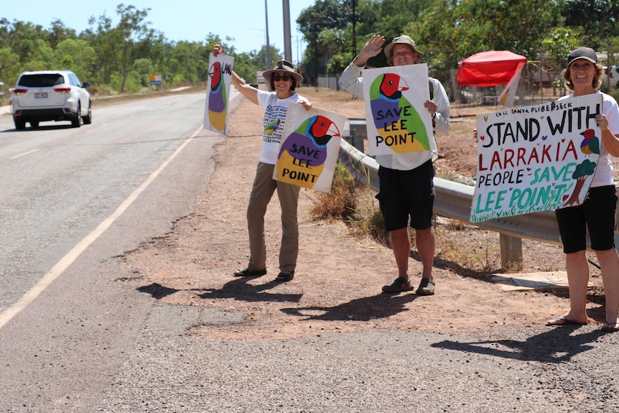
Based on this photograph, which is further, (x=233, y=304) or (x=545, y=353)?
(x=233, y=304)

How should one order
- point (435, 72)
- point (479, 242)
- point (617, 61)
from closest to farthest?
point (479, 242) < point (617, 61) < point (435, 72)

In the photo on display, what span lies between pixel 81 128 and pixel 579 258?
24.6m

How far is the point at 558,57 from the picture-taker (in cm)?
3538

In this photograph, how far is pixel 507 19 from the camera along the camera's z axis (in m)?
41.2

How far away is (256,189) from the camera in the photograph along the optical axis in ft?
23.2

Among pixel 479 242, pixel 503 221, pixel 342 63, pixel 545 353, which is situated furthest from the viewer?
pixel 342 63

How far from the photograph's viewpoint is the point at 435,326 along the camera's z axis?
5.39m

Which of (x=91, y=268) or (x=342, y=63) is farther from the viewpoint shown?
(x=342, y=63)

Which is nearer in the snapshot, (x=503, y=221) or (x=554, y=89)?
(x=503, y=221)

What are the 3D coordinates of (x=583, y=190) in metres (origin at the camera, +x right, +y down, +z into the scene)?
(1.73, -0.10, 5.17)

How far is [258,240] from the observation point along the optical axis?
23.4 feet

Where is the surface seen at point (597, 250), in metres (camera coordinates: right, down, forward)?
(1.85, 0.28, 5.28)

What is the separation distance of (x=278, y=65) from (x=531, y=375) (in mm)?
3654

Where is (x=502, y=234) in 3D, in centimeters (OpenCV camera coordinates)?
(174, 25, 739)

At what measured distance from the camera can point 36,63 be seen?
258ft

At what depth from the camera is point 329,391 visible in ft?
13.5

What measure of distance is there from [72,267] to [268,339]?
296 centimetres

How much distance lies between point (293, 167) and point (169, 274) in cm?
146

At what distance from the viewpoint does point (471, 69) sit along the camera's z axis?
32.6 metres

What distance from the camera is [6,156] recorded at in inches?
714

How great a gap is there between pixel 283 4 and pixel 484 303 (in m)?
15.7

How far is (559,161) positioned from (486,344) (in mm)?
1382
